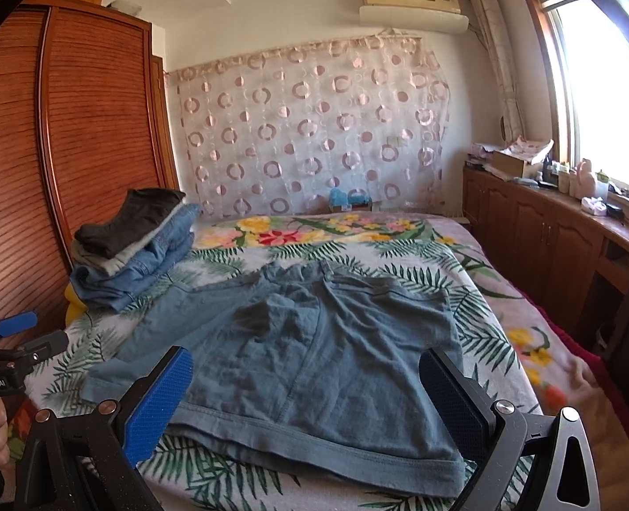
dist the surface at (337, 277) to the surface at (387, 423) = 201 mm.
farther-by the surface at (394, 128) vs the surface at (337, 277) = 1567 mm.
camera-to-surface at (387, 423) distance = 144 mm.
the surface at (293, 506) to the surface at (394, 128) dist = 2199 mm.
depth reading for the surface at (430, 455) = 118 mm.
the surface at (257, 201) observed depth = 2243 mm.
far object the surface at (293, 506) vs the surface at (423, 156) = The surface at (423, 156).
